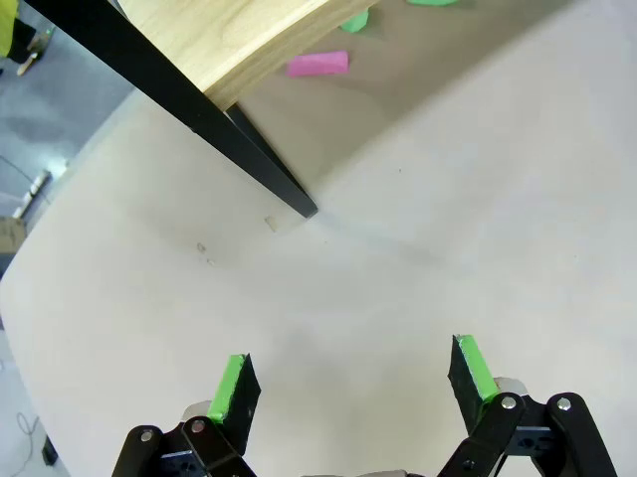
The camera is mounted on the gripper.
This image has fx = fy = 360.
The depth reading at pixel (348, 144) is 25.5 centimetres.
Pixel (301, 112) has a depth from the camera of 26.6 centimetres.
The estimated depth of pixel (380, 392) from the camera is 22.9 centimetres.
